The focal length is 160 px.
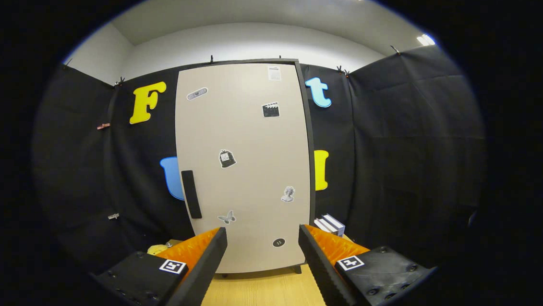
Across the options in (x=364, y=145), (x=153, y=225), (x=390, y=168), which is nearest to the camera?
(x=153, y=225)

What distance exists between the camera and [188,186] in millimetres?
334

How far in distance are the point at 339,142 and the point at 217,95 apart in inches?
35.33

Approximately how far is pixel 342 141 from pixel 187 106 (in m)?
0.98

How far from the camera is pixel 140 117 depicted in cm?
67.4

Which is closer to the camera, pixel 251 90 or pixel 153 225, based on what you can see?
pixel 251 90

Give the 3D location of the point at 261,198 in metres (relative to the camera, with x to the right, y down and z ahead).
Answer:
(-0.025, 0.132, 0.380)

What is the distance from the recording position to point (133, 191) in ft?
2.08

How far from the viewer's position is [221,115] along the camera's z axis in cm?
36.0

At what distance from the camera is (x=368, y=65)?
2.712 ft

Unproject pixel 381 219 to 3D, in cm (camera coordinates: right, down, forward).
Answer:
(79.9, 52.0, 81.6)

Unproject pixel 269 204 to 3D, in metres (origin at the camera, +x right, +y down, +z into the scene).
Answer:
(-0.004, 0.152, 0.385)

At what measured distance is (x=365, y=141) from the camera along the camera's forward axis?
100.7 centimetres

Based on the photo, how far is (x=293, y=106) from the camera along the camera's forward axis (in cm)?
40.3

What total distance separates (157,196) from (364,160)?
139.7 centimetres

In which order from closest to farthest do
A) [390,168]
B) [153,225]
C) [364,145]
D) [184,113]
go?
[184,113], [153,225], [390,168], [364,145]

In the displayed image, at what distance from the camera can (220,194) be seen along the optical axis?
0.36 metres

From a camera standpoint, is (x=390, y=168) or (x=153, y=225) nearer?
(x=153, y=225)

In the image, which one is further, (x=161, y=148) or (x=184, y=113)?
(x=161, y=148)

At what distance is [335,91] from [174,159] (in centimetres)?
117.8

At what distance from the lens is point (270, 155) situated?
0.39 metres

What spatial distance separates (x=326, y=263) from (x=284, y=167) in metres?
0.33

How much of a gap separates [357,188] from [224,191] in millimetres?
1049
